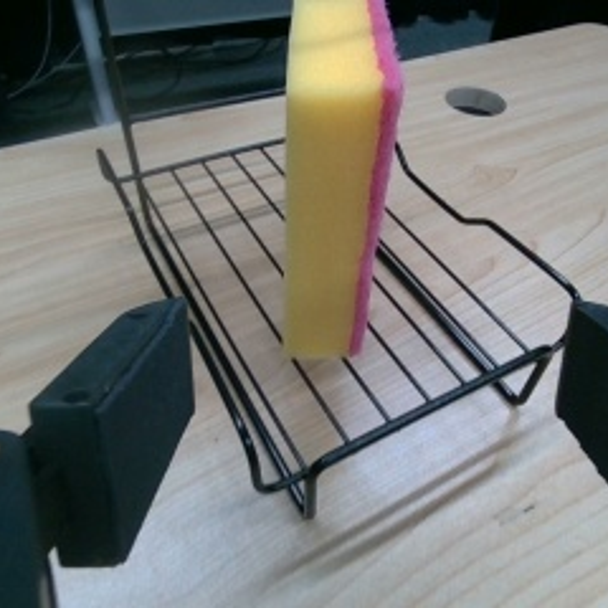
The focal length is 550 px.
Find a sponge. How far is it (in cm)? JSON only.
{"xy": [345, 77], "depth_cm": 13.8}
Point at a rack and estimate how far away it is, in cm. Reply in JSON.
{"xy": [310, 409], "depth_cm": 23.9}
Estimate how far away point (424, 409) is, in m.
0.187
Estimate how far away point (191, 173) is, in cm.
35.3
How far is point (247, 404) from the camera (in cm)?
23.6
